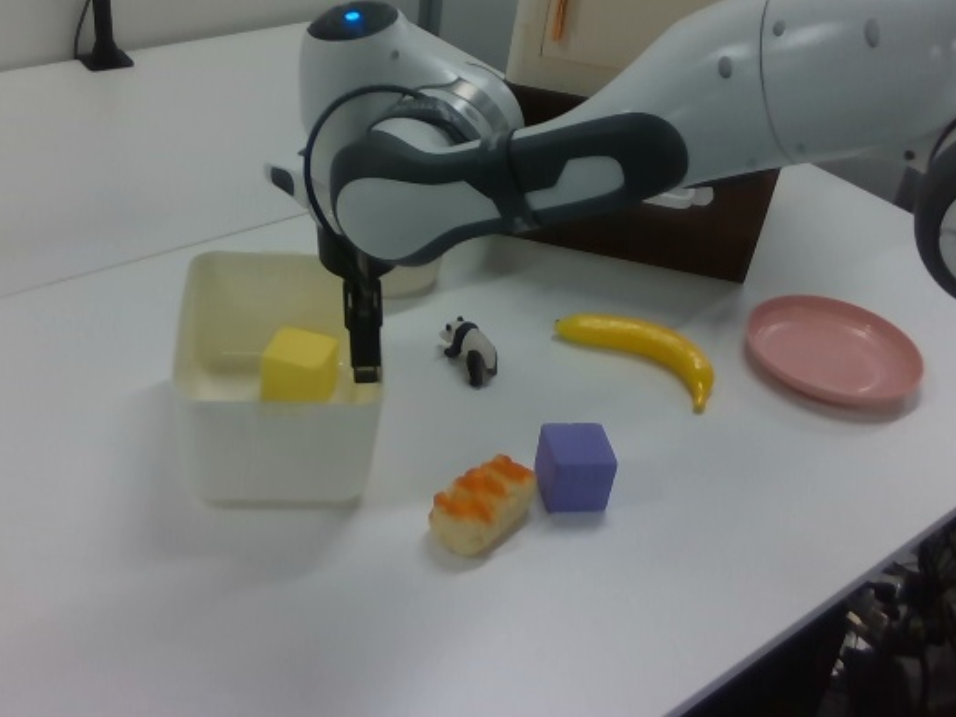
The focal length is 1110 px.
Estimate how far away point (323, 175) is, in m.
0.878
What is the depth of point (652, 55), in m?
0.680
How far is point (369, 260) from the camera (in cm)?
93.7
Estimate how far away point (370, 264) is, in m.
0.940
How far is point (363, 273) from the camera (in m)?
0.944
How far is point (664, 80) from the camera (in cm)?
66.1
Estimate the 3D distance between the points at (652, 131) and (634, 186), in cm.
3.8
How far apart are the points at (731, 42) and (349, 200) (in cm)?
26.7
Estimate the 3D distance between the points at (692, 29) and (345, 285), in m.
0.414
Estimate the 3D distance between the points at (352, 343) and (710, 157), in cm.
38.8
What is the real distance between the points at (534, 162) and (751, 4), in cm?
15.8
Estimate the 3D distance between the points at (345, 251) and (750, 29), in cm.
40.0
